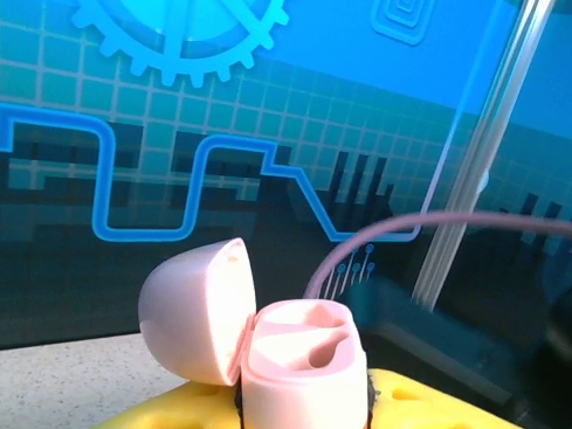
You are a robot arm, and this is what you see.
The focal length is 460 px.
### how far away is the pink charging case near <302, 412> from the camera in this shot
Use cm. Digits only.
6

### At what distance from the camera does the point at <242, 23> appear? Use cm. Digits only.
57

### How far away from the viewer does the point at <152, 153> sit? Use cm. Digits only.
57

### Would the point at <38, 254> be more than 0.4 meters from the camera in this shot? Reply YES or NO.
YES

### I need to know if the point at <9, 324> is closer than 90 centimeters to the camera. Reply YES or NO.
YES

